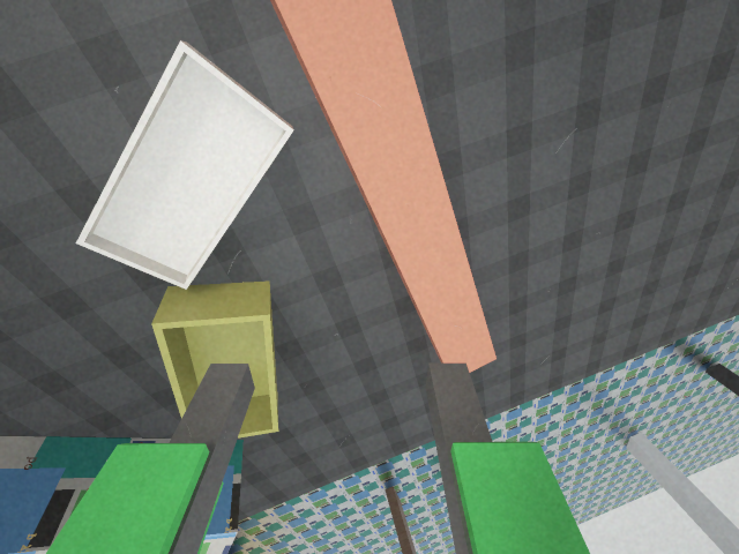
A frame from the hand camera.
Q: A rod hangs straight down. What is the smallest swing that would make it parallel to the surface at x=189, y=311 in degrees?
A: 0 deg
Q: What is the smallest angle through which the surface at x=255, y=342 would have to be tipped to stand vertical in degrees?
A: 90 deg
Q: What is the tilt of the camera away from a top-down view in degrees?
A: 36 deg
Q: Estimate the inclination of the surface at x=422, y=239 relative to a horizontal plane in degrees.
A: 0 deg
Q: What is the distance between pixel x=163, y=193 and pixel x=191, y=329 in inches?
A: 3 in
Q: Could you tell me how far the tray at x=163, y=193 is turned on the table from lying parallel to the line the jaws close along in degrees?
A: 49 deg
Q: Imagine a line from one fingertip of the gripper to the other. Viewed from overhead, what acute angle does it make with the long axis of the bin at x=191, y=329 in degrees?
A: 84 deg
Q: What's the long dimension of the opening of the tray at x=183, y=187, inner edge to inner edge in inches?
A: 3 in
